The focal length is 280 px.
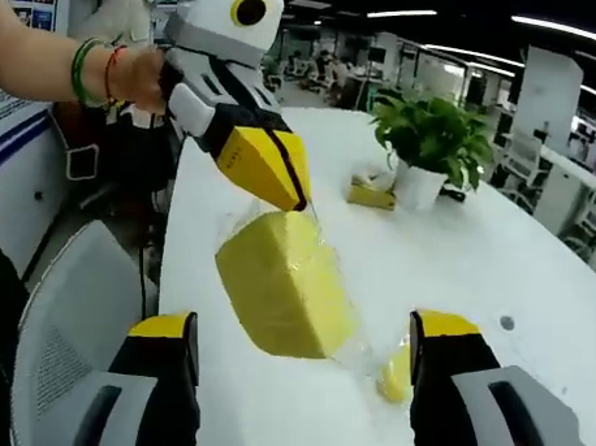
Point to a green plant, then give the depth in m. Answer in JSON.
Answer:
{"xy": [432, 134], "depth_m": 0.580}

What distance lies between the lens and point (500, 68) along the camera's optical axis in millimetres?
3697

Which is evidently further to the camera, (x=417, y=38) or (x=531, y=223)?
(x=417, y=38)

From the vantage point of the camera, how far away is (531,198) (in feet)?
7.47

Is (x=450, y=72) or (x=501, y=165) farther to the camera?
(x=450, y=72)

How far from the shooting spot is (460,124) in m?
0.56

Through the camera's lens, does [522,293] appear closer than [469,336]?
No

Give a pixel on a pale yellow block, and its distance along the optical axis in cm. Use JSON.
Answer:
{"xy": [284, 284], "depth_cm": 13.9}

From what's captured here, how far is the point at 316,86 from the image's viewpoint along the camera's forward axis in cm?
528.9

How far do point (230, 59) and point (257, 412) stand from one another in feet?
1.25

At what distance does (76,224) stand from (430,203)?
226.3cm

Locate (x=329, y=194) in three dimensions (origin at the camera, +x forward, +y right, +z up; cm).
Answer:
(76.5, 8.9, 8.0)

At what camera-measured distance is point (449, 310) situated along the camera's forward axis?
44.4 centimetres

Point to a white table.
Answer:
(536, 316)

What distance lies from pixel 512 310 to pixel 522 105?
5314 mm

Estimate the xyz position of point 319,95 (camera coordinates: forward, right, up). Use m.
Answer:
(5.325, 0.449, 2.676)

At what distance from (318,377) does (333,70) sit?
5760 millimetres

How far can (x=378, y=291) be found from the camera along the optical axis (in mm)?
480

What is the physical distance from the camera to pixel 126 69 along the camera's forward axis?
17.6cm

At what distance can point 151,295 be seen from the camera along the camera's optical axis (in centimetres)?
40.8
